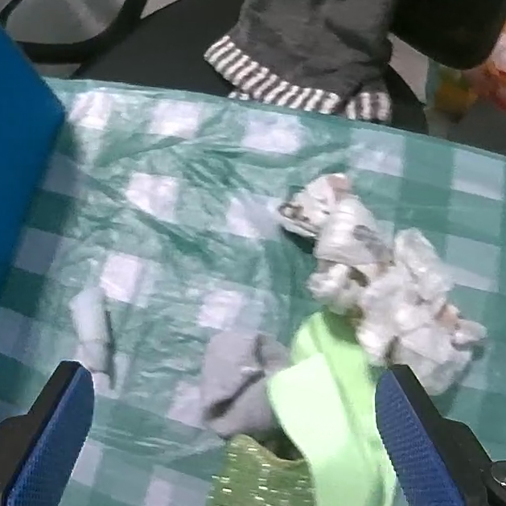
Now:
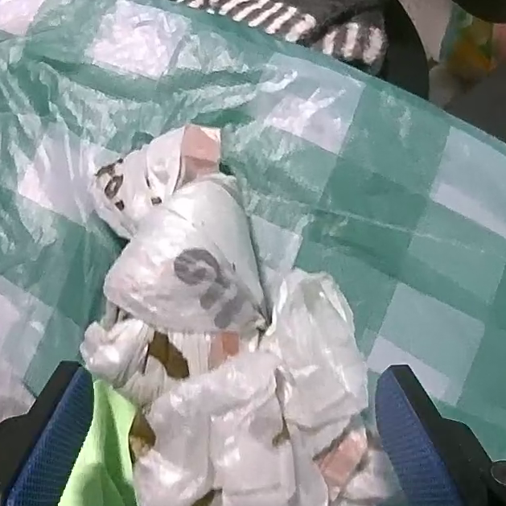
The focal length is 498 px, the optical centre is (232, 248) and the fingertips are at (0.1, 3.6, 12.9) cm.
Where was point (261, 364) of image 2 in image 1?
[401, 270]
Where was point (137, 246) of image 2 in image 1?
[331, 231]
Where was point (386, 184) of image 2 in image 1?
[429, 187]
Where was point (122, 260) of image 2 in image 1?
[323, 239]
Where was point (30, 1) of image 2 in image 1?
[188, 116]
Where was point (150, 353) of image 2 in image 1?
[349, 278]
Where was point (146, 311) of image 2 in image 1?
[344, 258]
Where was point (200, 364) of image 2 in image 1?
[373, 277]
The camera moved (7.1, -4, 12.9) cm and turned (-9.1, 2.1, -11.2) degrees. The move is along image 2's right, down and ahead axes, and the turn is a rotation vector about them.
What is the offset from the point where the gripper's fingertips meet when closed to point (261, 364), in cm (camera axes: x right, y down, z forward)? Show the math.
In image 1: (401, 270)
Lens distortion: small
Corrected for the turn = (401, 270) rotated by (9.1, -2.1, 11.2) degrees = (381, 222)
Shift in y = 222 − 364 = -142 px
Pixels from centre = 222 − 248 = -26 px
Depth = (focal length × move down − pixels from centre × move ahead) / shift = (498 × (-4) − (-26) × 12.9) / (-142) = (-1992 − (-335.4)) / (-142) = -1656.6 / (-142) = 11.7 cm
Right of the camera = (x − centre x) × depth / focal length = (261 − 232) × 11.7 / 498 = 0.7 cm
Down from the camera = (y − centre y) × depth / focal length = (364 − 248) × 11.7 / 498 = 2.7 cm
Offset = (right, down, depth) − fingertips = (0.7, 2.7, 11.7) − (0.1, 3.6, 12.9) = (0.6, -0.9, -1.2) cm
Between the fingers? maybe
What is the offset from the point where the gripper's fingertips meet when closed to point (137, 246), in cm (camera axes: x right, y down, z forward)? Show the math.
In image 1: (331, 231)
Lens distortion: small
Corrected for the turn = (331, 231) rotated by (9.1, -2.1, 11.2) degrees = (323, 170)
Shift in x = 323 − 137 = 186 px
Pixels from centre = 323 − 232 = 91 px
Depth = (focal length × move right − pixels from centre × move ahead) / shift = (498 × 7.1 − 91 × 12.9) / 186 = (3535.8 − 1173.9) / 186 = 2361.9 / 186 = 12.7 cm
Right of the camera = (x − centre x) × depth / focal length = (137 − 232) × 12.7 / 498 = -2.4 cm
Down from the camera = (y − centre y) × depth / focal length = (246 − 248) × 12.7 / 498 = -0.1 cm
Offset = (right, down, depth) − fingertips = (-2.4, -0.1, 12.7) − (0.1, 3.6, 12.9) = (-2.5, -3.7, -0.2) cm
Between the fingers? no
